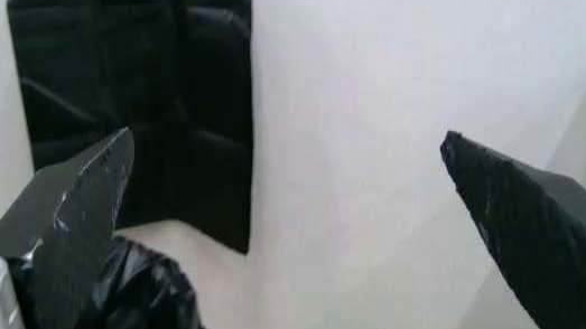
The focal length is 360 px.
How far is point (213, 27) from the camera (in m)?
0.420
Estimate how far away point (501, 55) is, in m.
0.463
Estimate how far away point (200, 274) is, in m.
0.556
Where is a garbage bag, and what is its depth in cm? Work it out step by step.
Pixel: (130, 8)
Endpoints: (16, 58), (249, 57)
Size in pixels = sqrt((249 - 16)^2 + (58 - 57)^2) = 233 px
Physical size: about 27.1 cm
Depth = focal length * physical size / size in pixels = 360 * 27.1 / 233 = 41.9 cm
